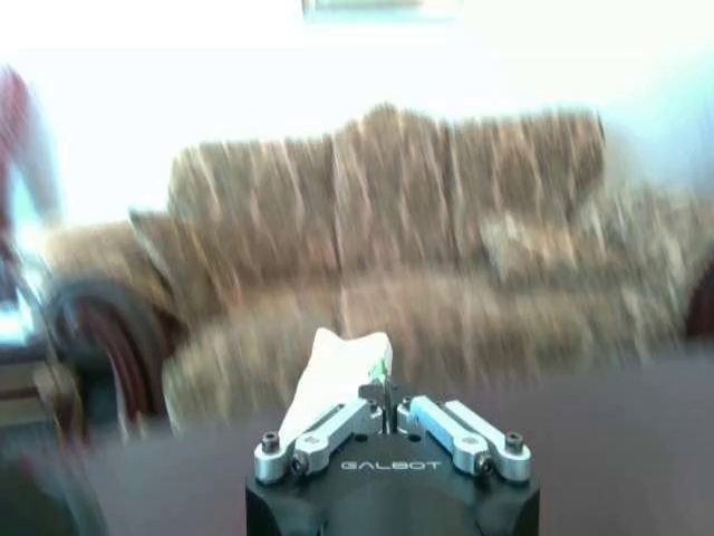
[INFO] more distant of the surface at column 421, row 127 / the surface at column 210, row 359: the surface at column 421, row 127
[INFO] more distant of the surface at column 403, row 203 / the surface at column 500, row 255: the surface at column 403, row 203
[INFO] more distant of the surface at column 254, row 410 / the surface at column 225, row 255: the surface at column 225, row 255
[INFO] the surface at column 29, row 424 distance to camera: 118 cm
[INFO] est. distance the surface at column 29, row 424 to the surface at column 225, row 255: 76 cm
[INFO] the surface at column 500, row 255 to the surface at column 254, row 410 straight line: 96 cm
[INFO] straight-line distance the surface at column 421, row 127 to the surface at column 210, row 359: 114 cm
